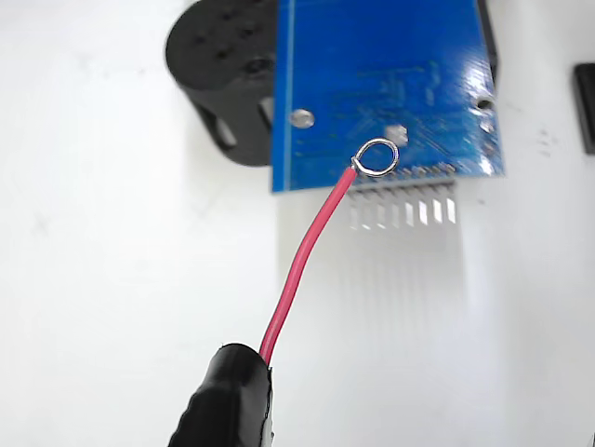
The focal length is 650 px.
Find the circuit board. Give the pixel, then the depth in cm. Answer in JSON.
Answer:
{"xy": [381, 84], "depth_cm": 24.4}

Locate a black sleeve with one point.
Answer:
[224, 401]

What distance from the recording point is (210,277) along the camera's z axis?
313 mm

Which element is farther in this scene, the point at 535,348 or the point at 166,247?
the point at 166,247

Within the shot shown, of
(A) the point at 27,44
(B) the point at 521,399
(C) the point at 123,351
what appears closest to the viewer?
(B) the point at 521,399

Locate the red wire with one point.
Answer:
(302,265)

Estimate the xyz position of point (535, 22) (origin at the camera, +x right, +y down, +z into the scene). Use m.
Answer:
(0.128, -0.118, 0.334)

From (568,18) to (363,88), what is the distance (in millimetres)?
173

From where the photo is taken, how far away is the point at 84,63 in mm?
387

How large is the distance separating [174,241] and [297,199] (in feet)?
0.221

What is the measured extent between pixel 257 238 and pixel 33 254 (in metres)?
0.138

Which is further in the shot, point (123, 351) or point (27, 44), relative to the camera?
point (27, 44)

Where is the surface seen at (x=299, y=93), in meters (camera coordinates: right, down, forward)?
(-0.006, -0.052, 0.248)

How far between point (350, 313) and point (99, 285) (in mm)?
135

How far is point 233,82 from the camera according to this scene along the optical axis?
0.262 metres

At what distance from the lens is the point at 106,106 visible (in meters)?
0.368

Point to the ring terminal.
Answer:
[376,156]

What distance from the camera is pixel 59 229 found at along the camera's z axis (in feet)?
1.120

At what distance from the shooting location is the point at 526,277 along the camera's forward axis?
0.283m

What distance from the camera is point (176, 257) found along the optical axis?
1.051 ft

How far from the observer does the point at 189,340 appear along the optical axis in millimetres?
303
